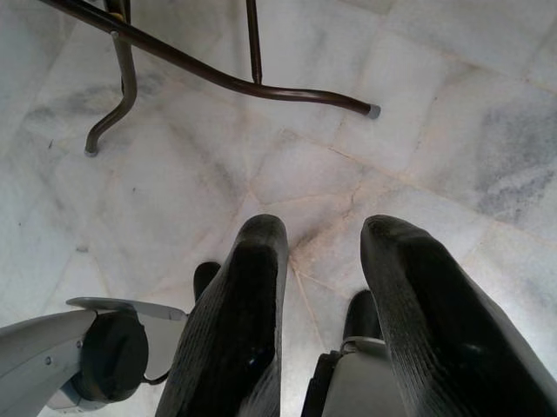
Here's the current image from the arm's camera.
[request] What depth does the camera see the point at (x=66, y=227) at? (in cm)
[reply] roughly 80.2 centimetres
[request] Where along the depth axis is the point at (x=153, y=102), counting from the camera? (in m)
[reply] roughly 0.794 metres
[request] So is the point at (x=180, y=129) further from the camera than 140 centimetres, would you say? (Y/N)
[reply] N
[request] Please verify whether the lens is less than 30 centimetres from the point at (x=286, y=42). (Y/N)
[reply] N
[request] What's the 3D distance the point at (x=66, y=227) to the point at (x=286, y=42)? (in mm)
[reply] roughly 643 millimetres
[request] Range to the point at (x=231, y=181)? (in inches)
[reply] roughly 28.5 inches
